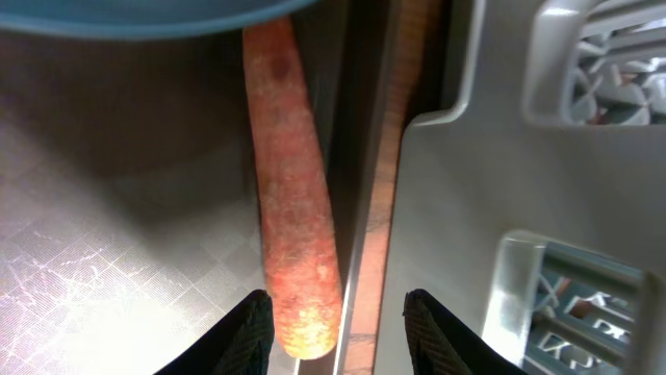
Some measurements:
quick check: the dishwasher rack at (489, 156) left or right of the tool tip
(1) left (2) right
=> (2)
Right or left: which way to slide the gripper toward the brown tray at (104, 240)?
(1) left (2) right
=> (1)
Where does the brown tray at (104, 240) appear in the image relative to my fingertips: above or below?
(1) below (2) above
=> (2)
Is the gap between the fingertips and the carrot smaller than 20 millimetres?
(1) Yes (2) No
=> (2)
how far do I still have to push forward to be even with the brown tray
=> 21 millimetres
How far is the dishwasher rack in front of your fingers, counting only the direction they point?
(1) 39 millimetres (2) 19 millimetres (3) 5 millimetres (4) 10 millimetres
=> (1)
